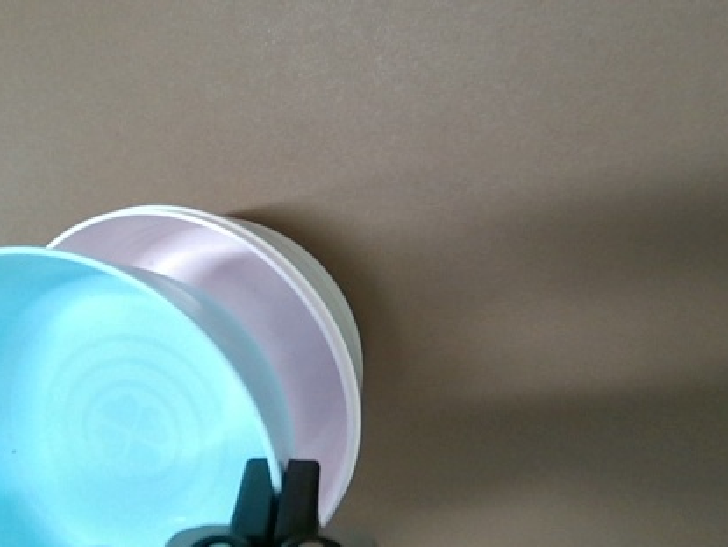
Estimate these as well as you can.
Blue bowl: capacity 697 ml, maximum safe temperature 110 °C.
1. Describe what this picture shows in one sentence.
A stack of pastel plastic bowls, with a light blue one on top, sits on a plain brown surface while black gripper fingers reach the rim.
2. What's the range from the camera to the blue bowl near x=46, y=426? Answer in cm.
19.6 cm
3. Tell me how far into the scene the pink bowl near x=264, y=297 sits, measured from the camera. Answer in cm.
23.5 cm
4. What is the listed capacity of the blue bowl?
697 ml
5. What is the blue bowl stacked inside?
The blue bowl is sitting inside a pale pink bowl.
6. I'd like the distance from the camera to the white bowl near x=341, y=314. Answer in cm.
22.3 cm
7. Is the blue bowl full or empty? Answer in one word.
Empty
